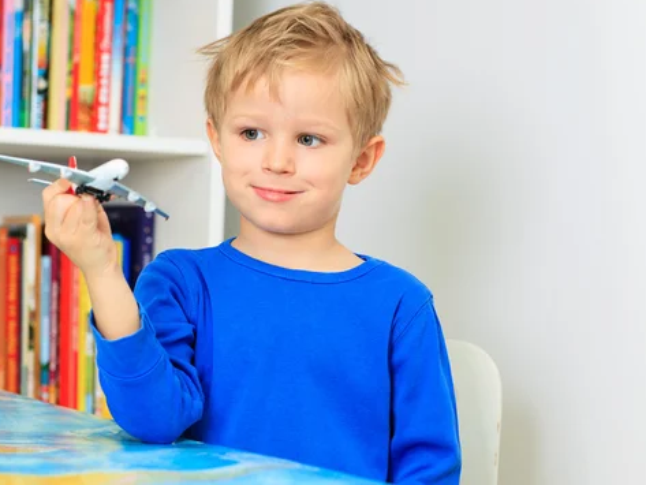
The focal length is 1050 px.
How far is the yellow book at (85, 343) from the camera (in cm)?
167.9
